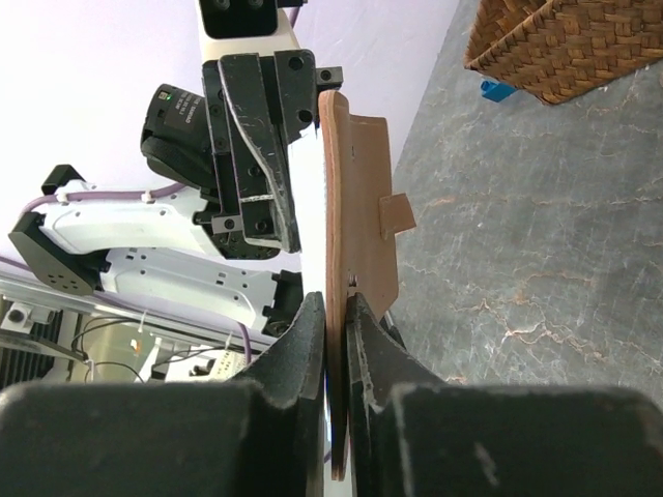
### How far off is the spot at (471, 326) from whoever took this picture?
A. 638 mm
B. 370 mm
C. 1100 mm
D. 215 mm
B. 370 mm

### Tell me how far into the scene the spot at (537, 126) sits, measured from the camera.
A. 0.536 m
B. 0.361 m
B. 0.361 m

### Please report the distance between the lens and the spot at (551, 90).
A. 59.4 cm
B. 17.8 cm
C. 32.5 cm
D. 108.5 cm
C. 32.5 cm

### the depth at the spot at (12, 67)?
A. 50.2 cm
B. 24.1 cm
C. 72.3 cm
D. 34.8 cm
C. 72.3 cm

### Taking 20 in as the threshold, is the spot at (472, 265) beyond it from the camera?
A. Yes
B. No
B. No

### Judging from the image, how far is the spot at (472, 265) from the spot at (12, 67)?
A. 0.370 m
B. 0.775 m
B. 0.775 m

